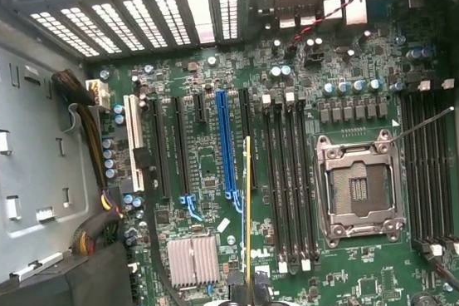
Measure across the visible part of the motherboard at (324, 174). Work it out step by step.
Actual size ≈ 30.5 cm
Endpoints: (122, 192), (455, 163)
Size in the image = √((455 - 122)² + (192 - 163)²) = 334 px
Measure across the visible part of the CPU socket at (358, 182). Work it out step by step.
Actual size ≈ 8.3 cm
Endpoints: (354, 144), (364, 236)
Size in the image = √((364 - 354)² + (236 - 144)²) = 93 px
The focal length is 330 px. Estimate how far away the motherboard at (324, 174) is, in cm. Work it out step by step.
Depth = focal length × actual size / size in the image = 330 × 30.5 / 334 = 30.1 cm
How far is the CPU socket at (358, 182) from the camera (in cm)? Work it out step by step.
Depth = focal length × actual size / size in the image = 330 × 8.3 / 93 = 29.5 cm
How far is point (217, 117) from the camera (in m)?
0.296
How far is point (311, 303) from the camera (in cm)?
30.5
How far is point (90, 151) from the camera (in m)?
0.293
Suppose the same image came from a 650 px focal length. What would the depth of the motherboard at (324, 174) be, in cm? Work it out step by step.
Depth = focal length × actual size / size in the image = 650 × 30.5 / 334 = 59.4 cm
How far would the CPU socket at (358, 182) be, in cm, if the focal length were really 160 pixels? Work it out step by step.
Depth = focal length × actual size / size in the image = 160 × 8.3 / 93 = 14.3 cm
